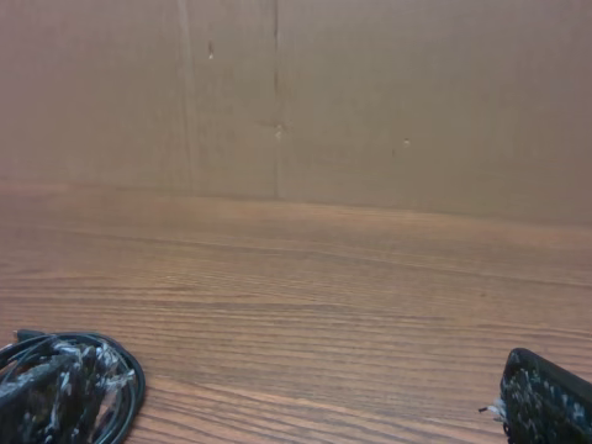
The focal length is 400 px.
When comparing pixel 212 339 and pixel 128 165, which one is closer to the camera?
pixel 212 339

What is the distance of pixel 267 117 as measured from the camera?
0.610m

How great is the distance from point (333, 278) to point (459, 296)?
13.6 cm

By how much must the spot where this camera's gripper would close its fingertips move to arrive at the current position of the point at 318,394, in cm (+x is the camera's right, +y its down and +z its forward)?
(1.5, 9.9, 21.5)

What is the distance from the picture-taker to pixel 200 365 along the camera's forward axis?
33.8 centimetres

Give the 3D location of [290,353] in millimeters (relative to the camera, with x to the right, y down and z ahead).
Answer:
(-4, 114, 349)

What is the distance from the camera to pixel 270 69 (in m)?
0.580

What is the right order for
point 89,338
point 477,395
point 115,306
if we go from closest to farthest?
point 477,395, point 89,338, point 115,306

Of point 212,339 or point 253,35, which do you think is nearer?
point 212,339

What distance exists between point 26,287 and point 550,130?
2.221 ft

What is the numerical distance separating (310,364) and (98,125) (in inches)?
21.90

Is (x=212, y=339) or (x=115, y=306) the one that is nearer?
(x=212, y=339)

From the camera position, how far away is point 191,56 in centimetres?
59.6

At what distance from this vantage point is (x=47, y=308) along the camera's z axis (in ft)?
1.342

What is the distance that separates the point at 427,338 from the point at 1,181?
30.80 inches

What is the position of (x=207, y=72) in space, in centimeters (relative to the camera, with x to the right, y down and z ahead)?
(-13.1, -22.4, 60.1)

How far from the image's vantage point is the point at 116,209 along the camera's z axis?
630mm

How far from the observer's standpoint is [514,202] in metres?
0.581

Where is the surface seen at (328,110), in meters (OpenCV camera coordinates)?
(0.049, -0.164, 0.586)

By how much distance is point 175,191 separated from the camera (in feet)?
2.277

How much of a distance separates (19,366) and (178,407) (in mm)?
133

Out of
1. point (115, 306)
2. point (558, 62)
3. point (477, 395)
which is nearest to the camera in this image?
point (477, 395)

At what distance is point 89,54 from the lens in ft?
2.062

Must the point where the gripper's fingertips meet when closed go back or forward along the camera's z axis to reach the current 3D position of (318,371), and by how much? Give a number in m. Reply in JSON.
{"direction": "forward", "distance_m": 0.234}

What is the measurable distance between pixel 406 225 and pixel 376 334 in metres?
0.244

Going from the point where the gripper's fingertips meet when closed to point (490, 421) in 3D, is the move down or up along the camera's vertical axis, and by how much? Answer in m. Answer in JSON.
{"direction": "down", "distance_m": 0.110}

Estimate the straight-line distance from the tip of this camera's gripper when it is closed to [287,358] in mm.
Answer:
263
